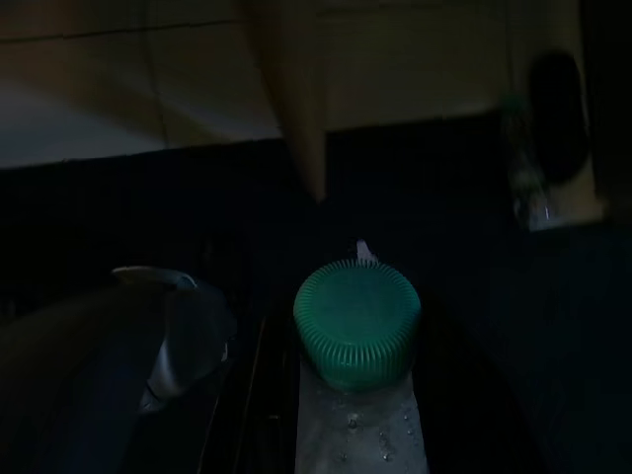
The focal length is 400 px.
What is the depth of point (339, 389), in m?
0.09
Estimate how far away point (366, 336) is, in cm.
7.9
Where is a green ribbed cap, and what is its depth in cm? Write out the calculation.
Location: (356, 308)
Edge pixels: (357, 261), (357, 390)
Apparent span = 390 − 261 = 129 px
Actual span ≈ 3.0 cm
Distance from the camera = focal length × actual span ÷ apparent span = 400 × 3.0 ÷ 129 = 9.3 cm
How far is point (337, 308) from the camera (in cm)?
8.5
